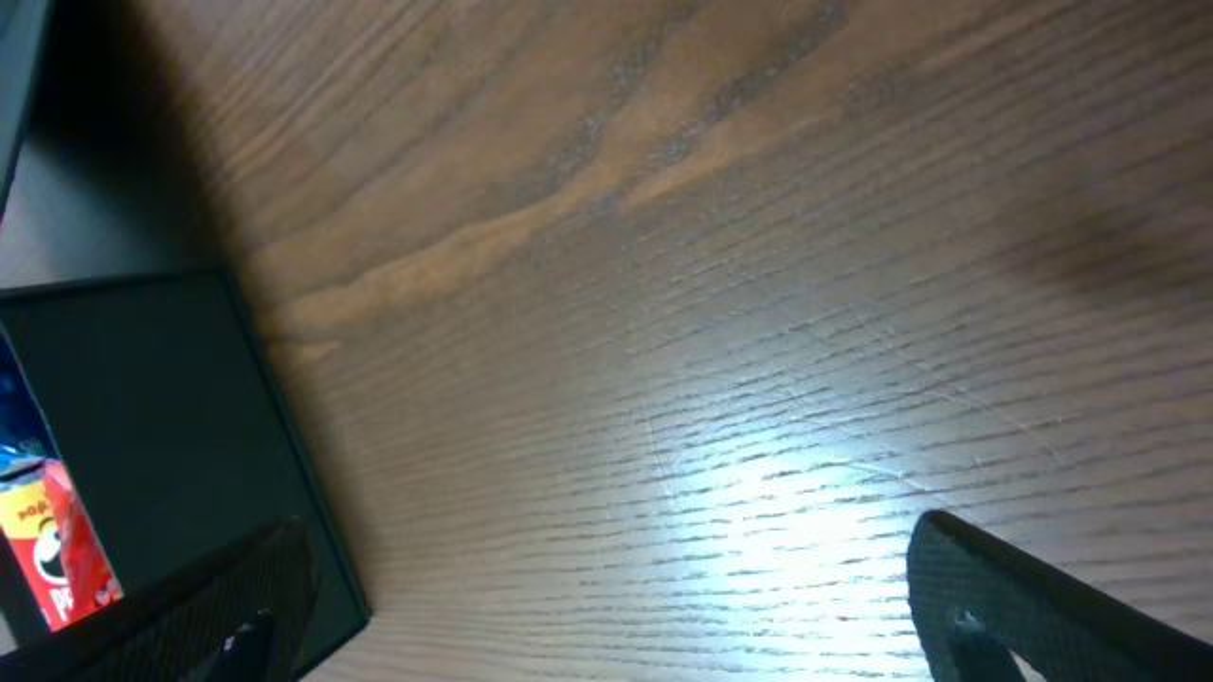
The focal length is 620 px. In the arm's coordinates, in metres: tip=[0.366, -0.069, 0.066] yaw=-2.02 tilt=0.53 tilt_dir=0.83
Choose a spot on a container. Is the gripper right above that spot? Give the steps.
Container: pixel (131, 417)
Where the gripper would land: (751, 398)
Gap right in the picture ≈ -0.225 m
Gap up in the picture ≈ -0.035 m
Picture right, in the arm's axes = (cos(yaw), sin(yaw)) = (cos(-2.02), sin(-2.02)) = (-0.434, -0.901)
Picture up, in the arm's axes = (-sin(yaw), cos(yaw)) = (0.901, -0.434)
Move = gap right × picture right + gap up × picture up = -0.225 × (-0.434, -0.901) + (-0.035) × (0.901, -0.434) = (0.066, 0.218) m
Goal = tip + move = (0.366, -0.069) + (0.066, 0.218) = (0.432, 0.149) m
Length of the move = √(0.066² + 0.218²) = 0.228 m
Lined up (within 0.02 m)? 0.228 ≥ 0.02, so no
